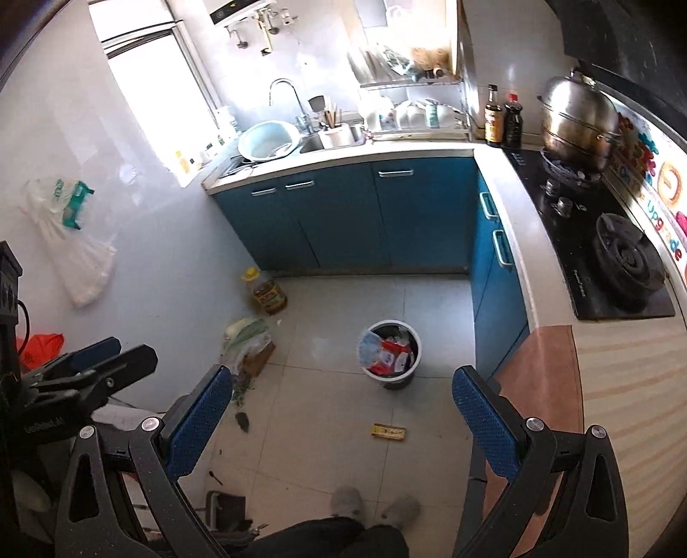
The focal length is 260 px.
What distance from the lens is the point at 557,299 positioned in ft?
1.30

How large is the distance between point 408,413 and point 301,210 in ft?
3.42

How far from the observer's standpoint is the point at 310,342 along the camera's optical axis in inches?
55.08

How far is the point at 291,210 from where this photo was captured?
121.8 centimetres

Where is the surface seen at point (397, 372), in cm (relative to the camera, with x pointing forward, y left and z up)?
(97.8, -21.3, -31.1)

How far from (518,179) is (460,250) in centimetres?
59.6

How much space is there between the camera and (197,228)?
44.81 inches

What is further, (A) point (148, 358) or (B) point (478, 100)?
(B) point (478, 100)

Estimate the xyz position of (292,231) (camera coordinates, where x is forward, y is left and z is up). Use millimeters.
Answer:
(1341, 255, 308)

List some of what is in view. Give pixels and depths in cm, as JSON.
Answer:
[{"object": "yellow wrapper", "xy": [389, 432], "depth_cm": 101.8}, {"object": "bin", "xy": [393, 380], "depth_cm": 91.4}]

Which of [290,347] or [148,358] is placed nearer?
[148,358]

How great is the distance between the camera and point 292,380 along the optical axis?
128.9 cm

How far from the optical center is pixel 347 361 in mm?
1283

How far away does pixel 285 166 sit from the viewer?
104.6 centimetres

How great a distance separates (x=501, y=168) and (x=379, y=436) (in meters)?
1.13

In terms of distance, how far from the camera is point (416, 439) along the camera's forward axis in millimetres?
977

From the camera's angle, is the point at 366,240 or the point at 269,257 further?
the point at 269,257

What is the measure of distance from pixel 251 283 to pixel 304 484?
106.1 cm
